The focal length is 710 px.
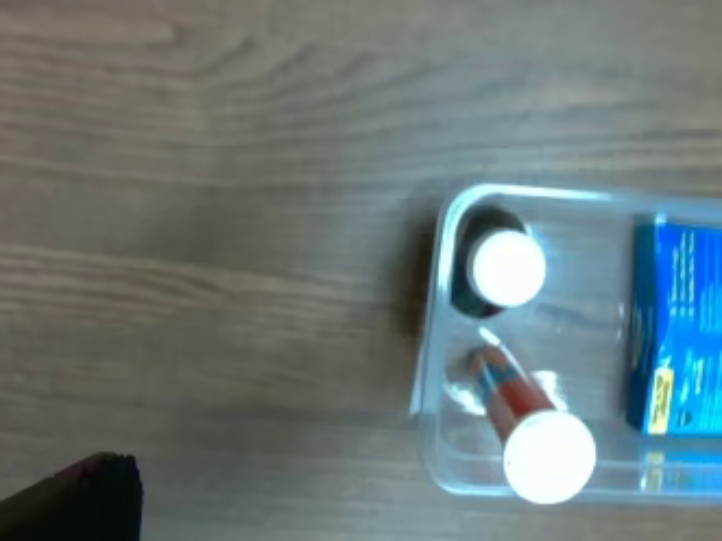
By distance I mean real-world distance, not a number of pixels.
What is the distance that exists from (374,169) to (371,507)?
18.4 centimetres

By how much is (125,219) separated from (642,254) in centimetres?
27.4

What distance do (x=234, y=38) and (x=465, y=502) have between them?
0.280 meters

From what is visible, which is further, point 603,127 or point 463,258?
point 603,127

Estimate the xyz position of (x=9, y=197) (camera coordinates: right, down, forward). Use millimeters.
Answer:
(-173, -37, 384)

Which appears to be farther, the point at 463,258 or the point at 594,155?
the point at 594,155

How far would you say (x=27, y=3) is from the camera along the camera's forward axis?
37.9 cm

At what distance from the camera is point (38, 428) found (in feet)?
1.279

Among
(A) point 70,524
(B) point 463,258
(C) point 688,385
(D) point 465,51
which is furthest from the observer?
(D) point 465,51

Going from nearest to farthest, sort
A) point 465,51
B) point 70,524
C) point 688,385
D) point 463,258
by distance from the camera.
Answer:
point 70,524, point 463,258, point 688,385, point 465,51

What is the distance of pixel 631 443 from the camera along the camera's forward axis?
1.284 ft

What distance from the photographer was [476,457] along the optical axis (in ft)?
1.216

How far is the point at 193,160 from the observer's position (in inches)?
15.12

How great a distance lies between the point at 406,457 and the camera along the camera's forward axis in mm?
394

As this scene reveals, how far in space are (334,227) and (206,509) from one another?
0.162 meters

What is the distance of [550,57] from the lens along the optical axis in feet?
1.257

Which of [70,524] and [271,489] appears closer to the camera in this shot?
[70,524]

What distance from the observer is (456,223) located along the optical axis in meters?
0.289

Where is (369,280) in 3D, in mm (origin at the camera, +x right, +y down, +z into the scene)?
(6, 5, 388)

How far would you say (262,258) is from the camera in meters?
0.387

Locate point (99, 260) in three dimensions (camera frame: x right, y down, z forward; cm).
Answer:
(-13.1, -0.6, 38.6)

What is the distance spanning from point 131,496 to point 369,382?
0.959 feet

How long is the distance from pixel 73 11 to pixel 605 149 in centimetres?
28.9
